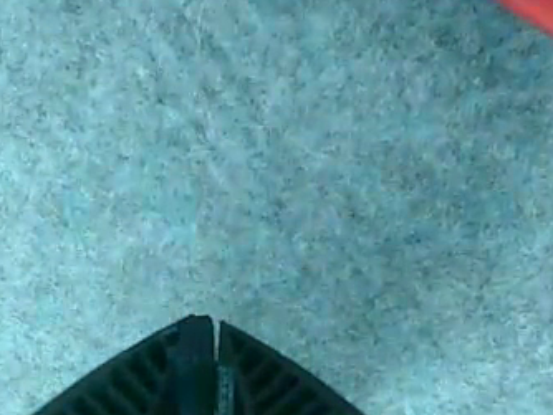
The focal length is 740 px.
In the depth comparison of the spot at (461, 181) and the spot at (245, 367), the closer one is the spot at (245, 367).
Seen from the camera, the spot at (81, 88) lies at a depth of 202 millimetres.
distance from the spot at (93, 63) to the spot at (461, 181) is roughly 106 millimetres
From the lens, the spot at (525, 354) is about 230 millimetres away.
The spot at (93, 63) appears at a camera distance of 199 millimetres.
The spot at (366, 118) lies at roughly 204 millimetres from the camera.
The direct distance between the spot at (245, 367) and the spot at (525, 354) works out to 138 millimetres.
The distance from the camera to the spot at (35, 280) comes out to 227 millimetres.
